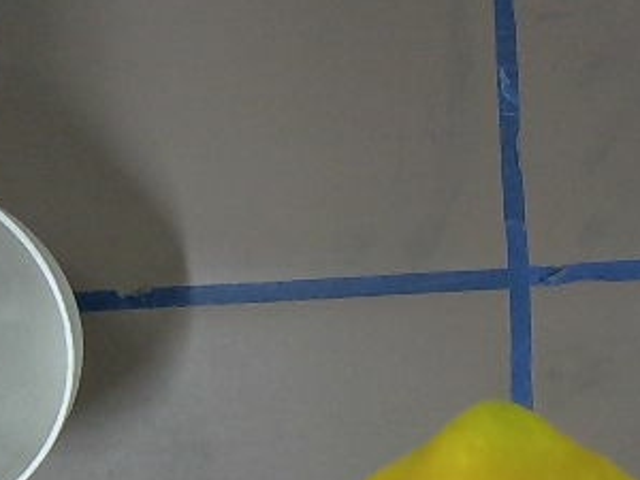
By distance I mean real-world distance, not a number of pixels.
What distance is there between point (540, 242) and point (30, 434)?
0.256 m

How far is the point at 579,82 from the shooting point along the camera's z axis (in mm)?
461

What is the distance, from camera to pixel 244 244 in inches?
18.82

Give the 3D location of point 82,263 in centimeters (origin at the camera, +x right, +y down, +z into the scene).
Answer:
(-11.2, 1.2, 48.6)

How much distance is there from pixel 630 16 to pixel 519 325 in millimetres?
152

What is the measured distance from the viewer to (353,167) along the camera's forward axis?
0.472m

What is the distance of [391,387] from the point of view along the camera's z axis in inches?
18.66

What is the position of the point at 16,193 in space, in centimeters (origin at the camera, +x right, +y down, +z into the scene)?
(-14.2, -2.1, 48.8)

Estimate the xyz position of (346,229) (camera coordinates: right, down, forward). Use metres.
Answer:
(0.013, -0.005, 0.473)

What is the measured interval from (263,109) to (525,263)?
0.468 ft

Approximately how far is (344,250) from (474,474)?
0.342 meters

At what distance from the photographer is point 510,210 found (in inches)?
18.35

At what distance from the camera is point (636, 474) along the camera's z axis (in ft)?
1.526

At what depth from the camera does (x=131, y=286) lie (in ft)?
1.589

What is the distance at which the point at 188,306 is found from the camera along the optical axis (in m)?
0.482

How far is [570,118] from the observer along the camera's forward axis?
0.462 meters

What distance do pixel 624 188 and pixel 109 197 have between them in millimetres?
242

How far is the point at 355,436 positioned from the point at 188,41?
201 mm
